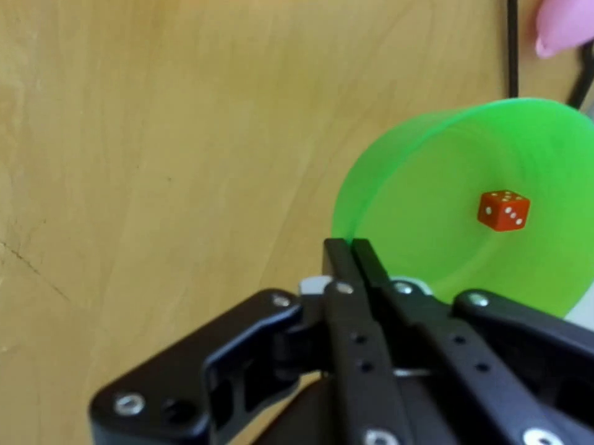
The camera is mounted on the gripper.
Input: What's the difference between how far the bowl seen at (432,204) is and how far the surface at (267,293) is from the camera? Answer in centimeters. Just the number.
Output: 10.2
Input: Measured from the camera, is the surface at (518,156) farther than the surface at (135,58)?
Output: no
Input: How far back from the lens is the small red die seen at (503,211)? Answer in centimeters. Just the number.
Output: 21.6
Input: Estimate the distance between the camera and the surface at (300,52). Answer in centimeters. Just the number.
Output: 31.0
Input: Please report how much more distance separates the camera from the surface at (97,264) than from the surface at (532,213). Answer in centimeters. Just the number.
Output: 12.5
